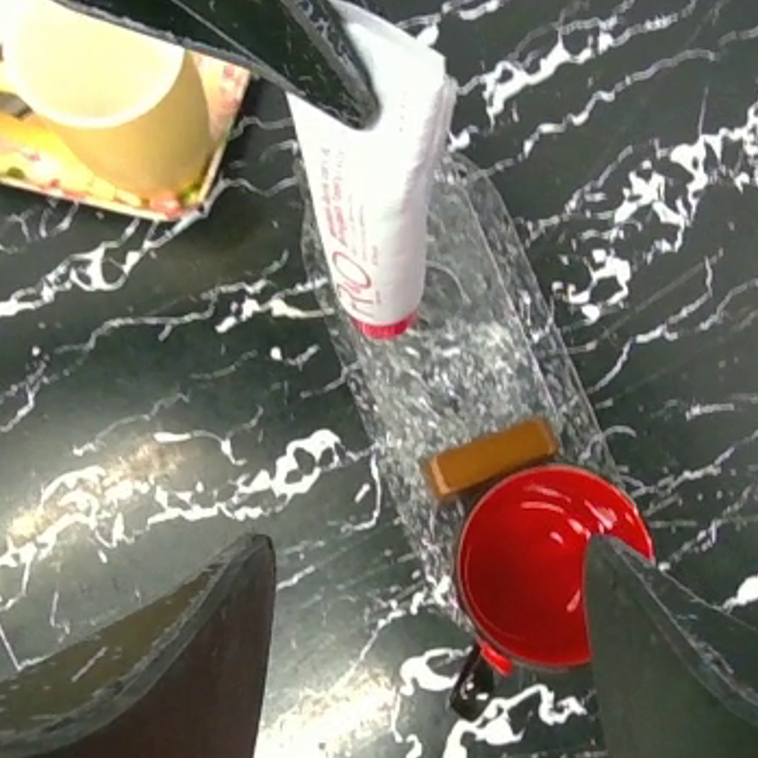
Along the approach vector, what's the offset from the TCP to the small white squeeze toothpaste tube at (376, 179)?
roughly 10.9 centimetres

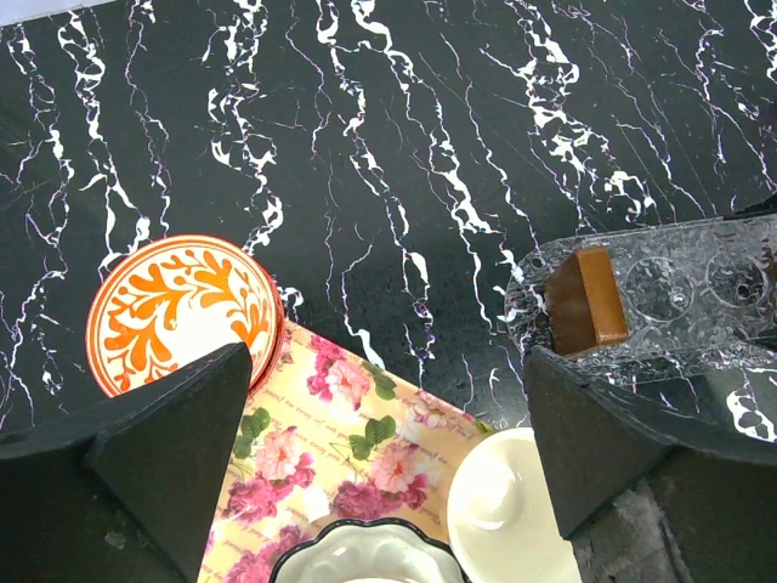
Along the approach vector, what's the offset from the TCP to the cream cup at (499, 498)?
roughly 0.6 centimetres

